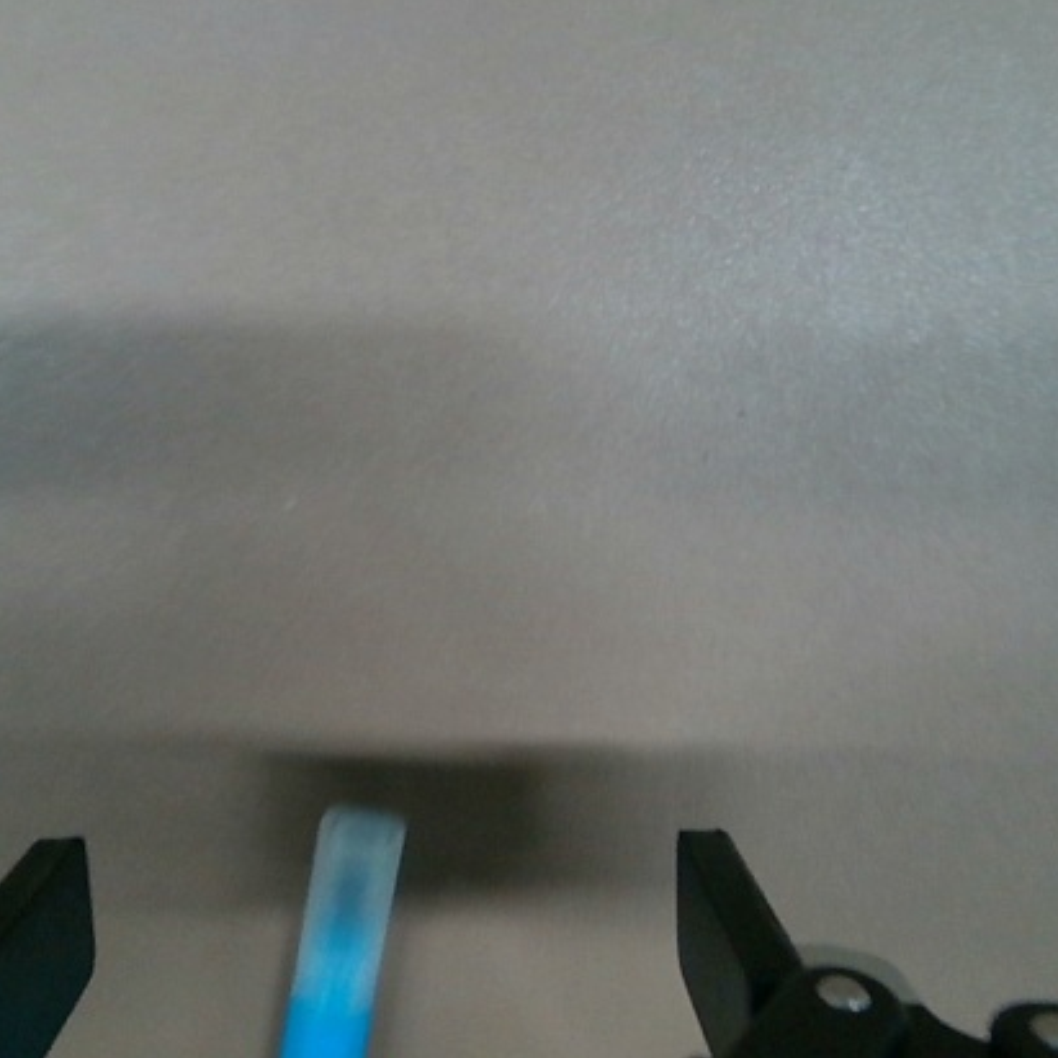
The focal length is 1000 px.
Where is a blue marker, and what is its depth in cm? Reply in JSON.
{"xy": [330, 976], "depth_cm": 17.6}
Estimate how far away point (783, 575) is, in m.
0.173
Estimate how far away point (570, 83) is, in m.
0.162
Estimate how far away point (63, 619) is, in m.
0.175
